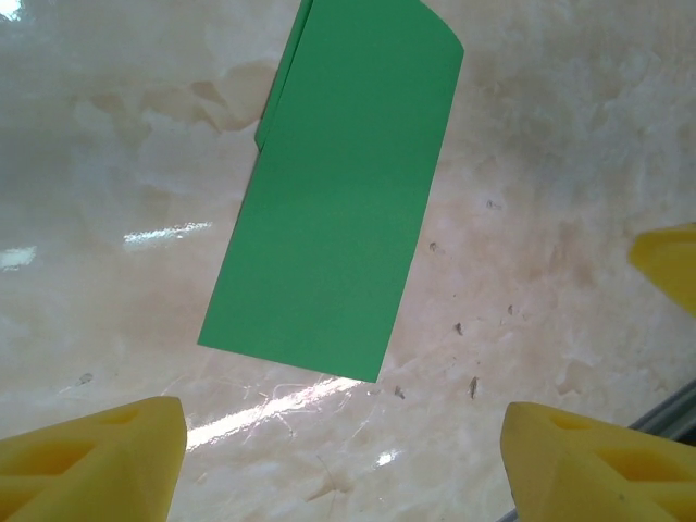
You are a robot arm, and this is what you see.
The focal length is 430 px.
### Would the green paper near x=308, y=293 remain out ahead of the end effector after it moves 17 centimetres forward?
no

### So is the green paper near x=308, y=293 left of the fingers, or right of them?
left

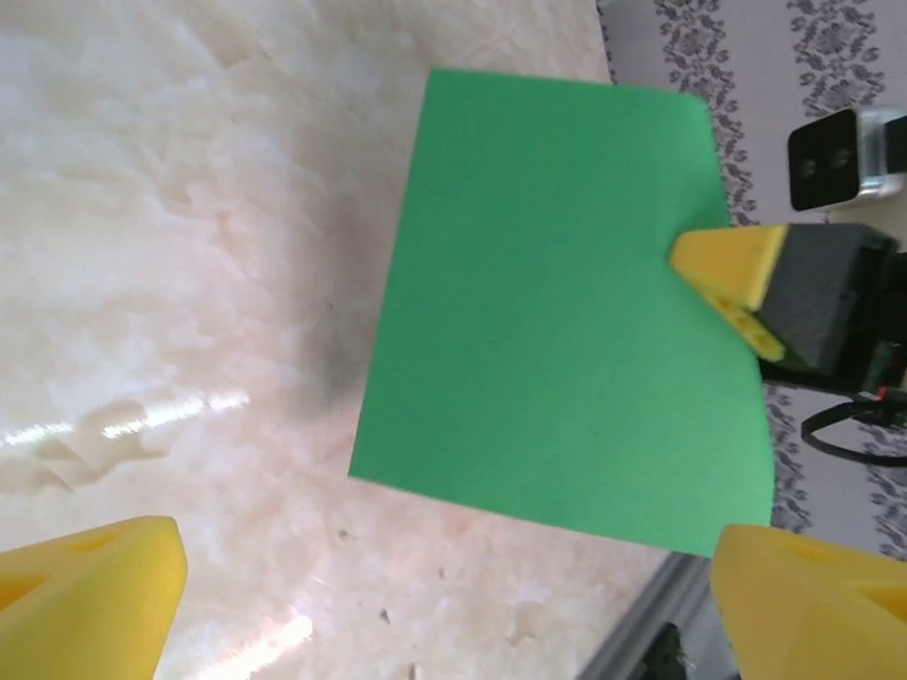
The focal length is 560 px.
### Would the green paper sheet near x=556, y=383 remain out ahead of the end effector after it moves 6 centimetres forward?
yes

### So is the green paper sheet near x=556, y=383 left of the fingers, or right of them?
right

